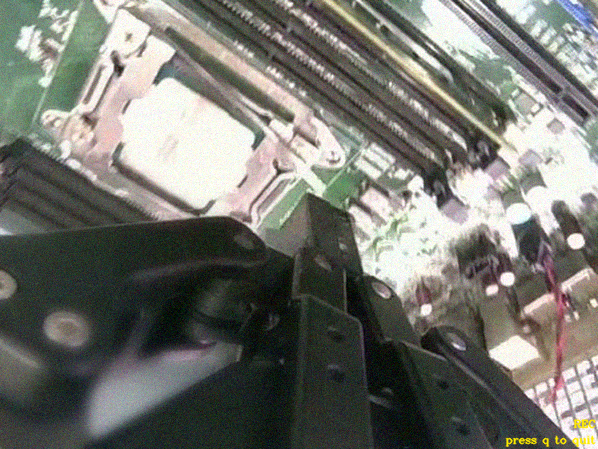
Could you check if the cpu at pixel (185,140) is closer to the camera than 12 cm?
nope

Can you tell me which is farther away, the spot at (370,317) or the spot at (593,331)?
The spot at (593,331) is more distant.

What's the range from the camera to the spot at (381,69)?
Its depth is about 17.9 cm.

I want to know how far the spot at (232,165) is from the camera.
I'd say 20.2 cm.

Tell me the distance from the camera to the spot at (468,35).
About 17.2 cm.

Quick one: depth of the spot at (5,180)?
21.5 cm from the camera.

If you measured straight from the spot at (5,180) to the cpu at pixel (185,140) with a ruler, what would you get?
My estimate is 8.2 cm.

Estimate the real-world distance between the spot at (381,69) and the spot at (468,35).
Looks like 2.9 cm.

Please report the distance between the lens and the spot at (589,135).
Maybe 18.7 cm.

